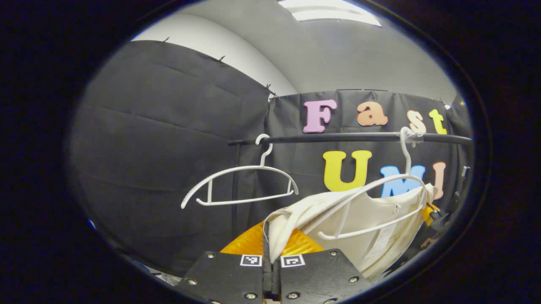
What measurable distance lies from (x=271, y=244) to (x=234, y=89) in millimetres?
1137

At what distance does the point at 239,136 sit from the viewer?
0.935 metres

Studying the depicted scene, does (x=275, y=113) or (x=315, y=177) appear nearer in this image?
(x=315, y=177)

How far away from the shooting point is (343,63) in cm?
158.5

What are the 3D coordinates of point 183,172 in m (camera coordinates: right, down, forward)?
(-0.464, 0.110, 0.601)

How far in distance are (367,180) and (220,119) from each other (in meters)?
1.023

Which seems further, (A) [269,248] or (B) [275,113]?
(B) [275,113]

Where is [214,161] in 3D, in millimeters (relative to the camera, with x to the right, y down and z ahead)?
(-341, 52, 759)

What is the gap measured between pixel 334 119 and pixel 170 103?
113.3cm

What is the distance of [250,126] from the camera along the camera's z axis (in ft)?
3.428

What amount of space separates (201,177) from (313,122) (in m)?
0.925

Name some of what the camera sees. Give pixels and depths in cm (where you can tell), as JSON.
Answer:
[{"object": "cream garment", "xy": [372, 219]}, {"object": "black rail", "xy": [338, 137], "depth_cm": 25.8}, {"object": "white hanger", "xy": [380, 185]}]

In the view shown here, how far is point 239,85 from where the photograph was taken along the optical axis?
999mm

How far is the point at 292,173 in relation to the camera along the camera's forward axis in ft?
2.989

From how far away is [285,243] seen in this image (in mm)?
85

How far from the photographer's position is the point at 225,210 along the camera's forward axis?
771mm

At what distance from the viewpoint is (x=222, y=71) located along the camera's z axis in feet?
2.846

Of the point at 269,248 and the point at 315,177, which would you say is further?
the point at 315,177
